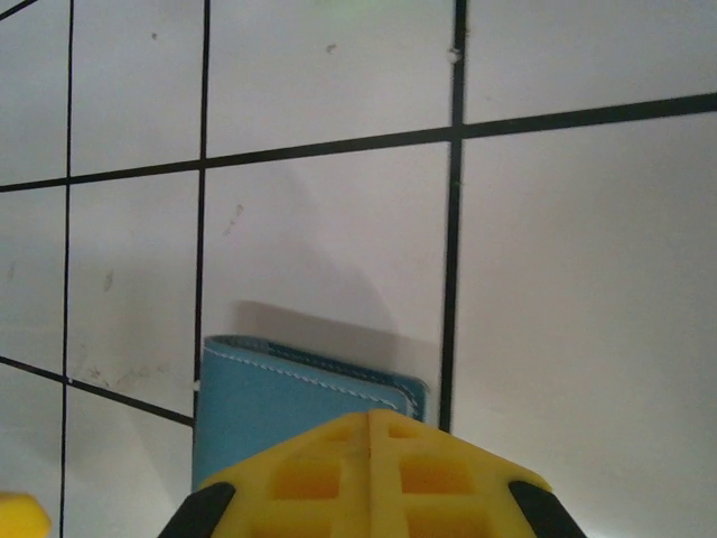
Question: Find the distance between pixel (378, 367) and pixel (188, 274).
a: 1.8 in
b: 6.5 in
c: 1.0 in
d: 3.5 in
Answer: d

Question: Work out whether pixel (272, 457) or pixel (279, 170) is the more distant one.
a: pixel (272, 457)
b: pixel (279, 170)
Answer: b

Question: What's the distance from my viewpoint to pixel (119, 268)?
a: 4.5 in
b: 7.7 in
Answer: b

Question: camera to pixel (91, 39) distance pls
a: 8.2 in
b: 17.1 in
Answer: a

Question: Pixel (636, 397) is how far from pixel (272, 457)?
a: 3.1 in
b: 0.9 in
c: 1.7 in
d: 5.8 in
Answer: a

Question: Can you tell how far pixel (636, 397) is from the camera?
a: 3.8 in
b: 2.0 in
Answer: a

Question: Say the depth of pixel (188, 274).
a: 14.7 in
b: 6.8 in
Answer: b

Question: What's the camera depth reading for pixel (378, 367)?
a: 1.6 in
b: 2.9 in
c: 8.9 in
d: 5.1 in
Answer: d

